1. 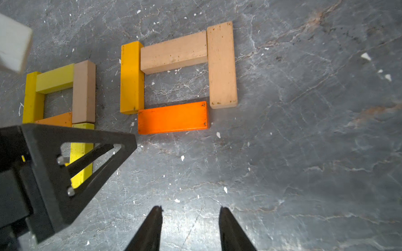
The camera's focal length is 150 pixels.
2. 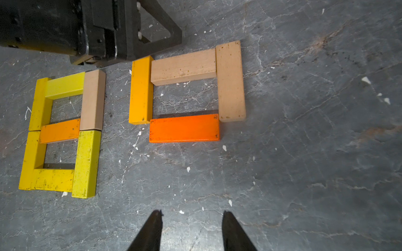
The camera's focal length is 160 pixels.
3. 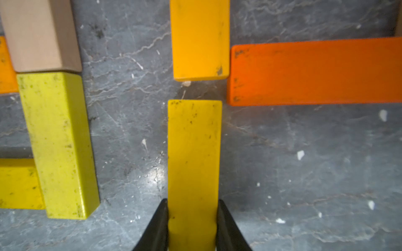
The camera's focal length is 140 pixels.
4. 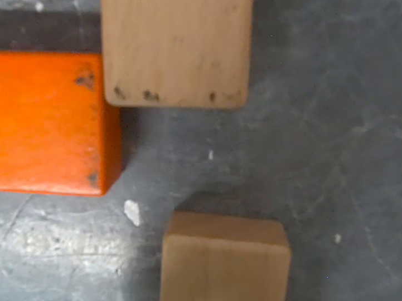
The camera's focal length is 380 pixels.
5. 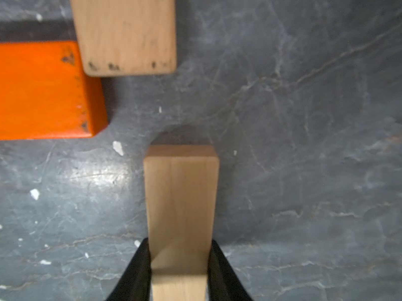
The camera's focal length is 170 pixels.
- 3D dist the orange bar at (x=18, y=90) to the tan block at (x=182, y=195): 6.7 centimetres
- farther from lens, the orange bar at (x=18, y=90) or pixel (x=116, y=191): Pixel (x=116, y=191)
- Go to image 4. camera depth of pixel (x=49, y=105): 8.0 centimetres
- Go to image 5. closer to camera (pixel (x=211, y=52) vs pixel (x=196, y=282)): Pixel (x=211, y=52)
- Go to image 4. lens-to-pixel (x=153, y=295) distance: 10.5 centimetres
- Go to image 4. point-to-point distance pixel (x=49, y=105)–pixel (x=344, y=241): 7.8 centimetres
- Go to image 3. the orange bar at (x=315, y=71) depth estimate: 7.2 centimetres
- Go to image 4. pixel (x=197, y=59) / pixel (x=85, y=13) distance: 3.2 centimetres
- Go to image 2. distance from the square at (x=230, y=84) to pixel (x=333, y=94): 10.6 centimetres
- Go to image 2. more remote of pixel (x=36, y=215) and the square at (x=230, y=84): Pixel (x=36, y=215)
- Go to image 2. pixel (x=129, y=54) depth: 13.3 centimetres
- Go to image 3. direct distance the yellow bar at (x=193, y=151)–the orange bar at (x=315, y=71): 7.4 centimetres
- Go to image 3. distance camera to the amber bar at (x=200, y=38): 7.1 centimetres
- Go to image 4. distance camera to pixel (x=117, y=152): 9.1 centimetres
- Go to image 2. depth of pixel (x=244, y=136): 18.6 centimetres
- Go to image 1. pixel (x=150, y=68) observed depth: 19.5 centimetres
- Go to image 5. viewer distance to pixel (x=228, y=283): 6.4 centimetres
